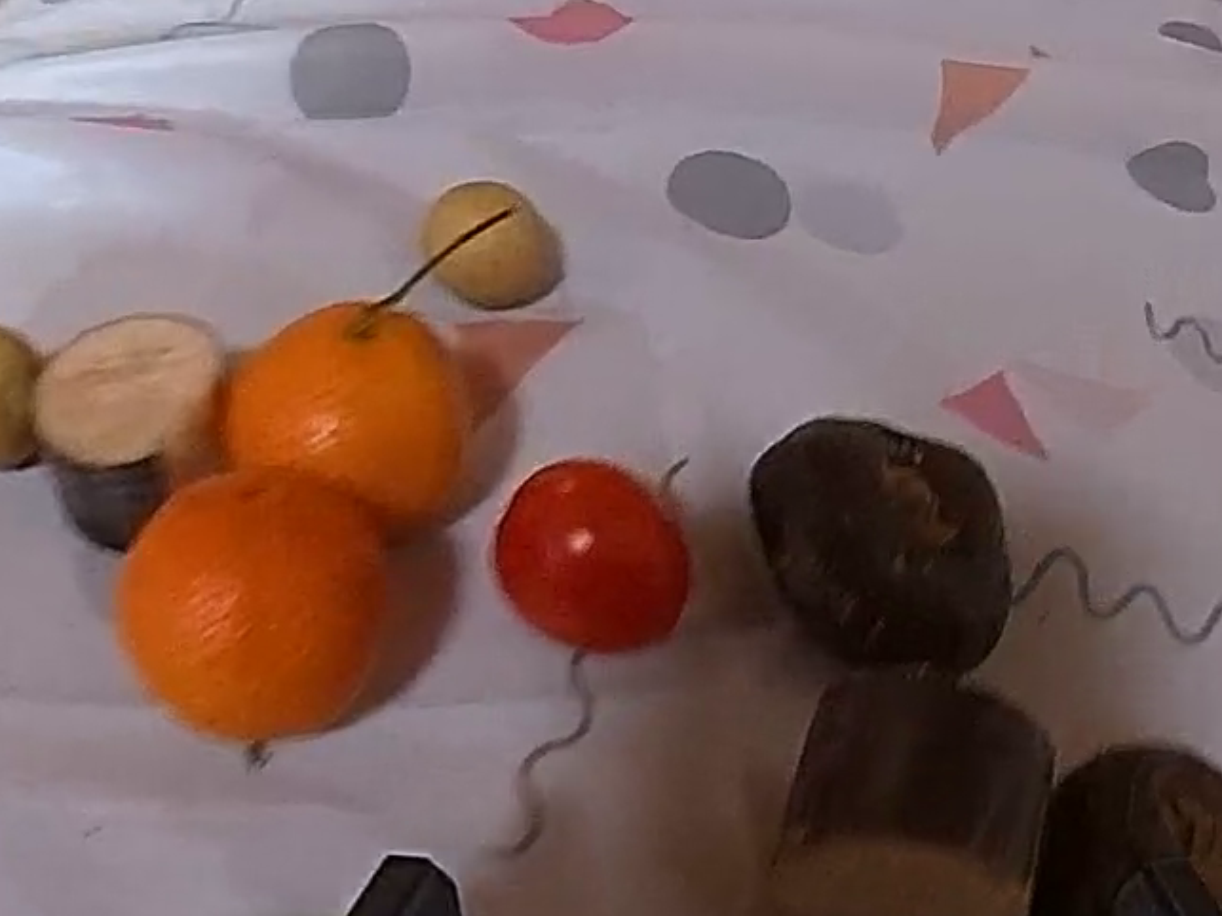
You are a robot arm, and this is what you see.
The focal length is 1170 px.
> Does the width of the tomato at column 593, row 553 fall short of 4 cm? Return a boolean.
true
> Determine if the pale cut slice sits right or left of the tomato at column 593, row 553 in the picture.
left
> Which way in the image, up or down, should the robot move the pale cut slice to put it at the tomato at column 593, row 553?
down
